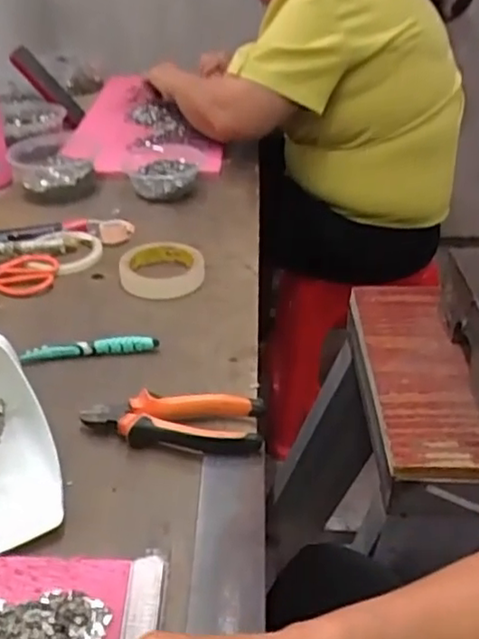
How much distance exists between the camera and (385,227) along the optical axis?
46.78 inches

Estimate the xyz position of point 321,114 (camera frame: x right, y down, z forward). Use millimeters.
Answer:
(136, -343, 1096)

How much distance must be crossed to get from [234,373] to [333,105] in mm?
653

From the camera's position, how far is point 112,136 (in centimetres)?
112.2

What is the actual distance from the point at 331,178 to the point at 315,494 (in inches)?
21.33

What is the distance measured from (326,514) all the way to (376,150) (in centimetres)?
62.3

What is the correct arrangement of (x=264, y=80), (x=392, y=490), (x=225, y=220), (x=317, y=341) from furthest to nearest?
1. (x=317, y=341)
2. (x=264, y=80)
3. (x=225, y=220)
4. (x=392, y=490)

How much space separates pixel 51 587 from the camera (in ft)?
1.351

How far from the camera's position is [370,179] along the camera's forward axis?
1139 millimetres

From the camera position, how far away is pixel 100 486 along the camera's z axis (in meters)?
0.499

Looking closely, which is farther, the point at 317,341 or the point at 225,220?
the point at 317,341

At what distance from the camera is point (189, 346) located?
0.642 metres

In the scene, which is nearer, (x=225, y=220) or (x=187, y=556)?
(x=187, y=556)

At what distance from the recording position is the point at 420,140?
3.693 ft

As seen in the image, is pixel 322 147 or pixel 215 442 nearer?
pixel 215 442

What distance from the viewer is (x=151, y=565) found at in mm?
423

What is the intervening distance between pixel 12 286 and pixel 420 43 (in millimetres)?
793

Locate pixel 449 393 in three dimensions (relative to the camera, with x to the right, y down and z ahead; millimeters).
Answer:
(207, 73, 644)

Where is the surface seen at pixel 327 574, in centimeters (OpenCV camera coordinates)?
(8.4, 24.2, 61.4)

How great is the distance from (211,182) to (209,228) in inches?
7.03

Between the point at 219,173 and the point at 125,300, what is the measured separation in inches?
15.00

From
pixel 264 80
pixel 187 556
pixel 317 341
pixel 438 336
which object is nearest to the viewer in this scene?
pixel 187 556

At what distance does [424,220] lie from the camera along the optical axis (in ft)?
3.853
